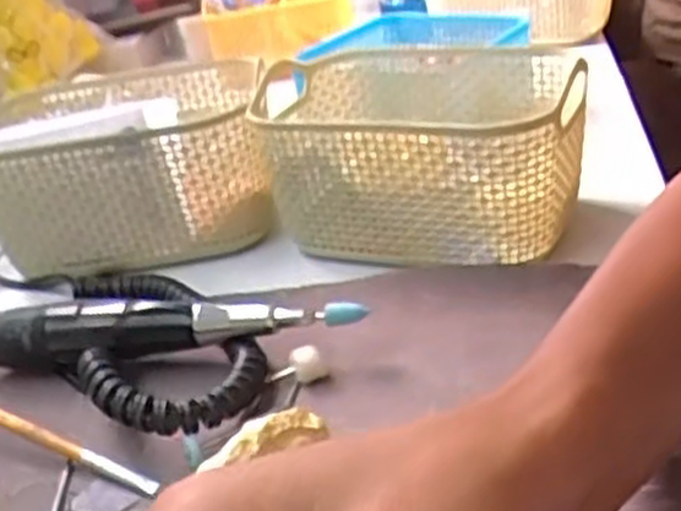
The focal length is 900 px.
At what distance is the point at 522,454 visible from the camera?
200 mm

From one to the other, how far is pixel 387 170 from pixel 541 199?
7.5 centimetres

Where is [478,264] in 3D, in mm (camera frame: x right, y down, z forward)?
(68, 4, 439)

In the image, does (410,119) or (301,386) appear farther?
(410,119)

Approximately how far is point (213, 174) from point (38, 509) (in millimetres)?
197

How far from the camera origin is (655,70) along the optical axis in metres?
1.290

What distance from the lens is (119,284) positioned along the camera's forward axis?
0.475 metres

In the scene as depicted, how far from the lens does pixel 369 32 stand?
0.681 m

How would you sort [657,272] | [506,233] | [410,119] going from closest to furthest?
[657,272] → [506,233] → [410,119]

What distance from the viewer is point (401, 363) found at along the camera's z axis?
0.390 meters

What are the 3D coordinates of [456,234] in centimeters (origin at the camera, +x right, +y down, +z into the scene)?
(5.6, -1.0, 43.4)

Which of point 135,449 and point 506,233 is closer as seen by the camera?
point 135,449

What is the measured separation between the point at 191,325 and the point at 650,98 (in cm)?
100.3

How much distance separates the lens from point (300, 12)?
0.806 meters

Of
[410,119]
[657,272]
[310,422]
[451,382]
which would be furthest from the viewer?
[410,119]

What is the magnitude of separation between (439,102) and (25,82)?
18.65 inches

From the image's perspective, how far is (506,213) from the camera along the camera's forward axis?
418 mm

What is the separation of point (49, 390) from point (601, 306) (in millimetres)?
269

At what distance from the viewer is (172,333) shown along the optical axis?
399mm

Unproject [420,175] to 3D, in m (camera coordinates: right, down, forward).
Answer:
(0.038, -0.038, 0.425)

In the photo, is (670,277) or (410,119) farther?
(410,119)

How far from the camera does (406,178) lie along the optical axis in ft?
1.407

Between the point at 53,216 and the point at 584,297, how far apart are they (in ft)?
1.047
